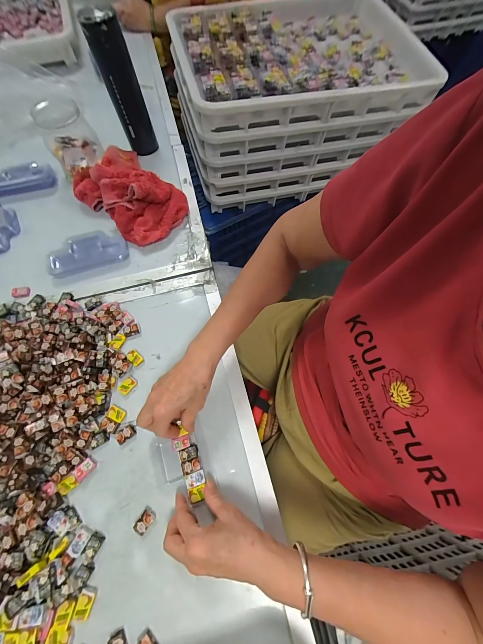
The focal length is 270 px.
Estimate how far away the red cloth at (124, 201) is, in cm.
53.0
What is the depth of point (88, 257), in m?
0.485
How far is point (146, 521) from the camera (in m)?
0.343
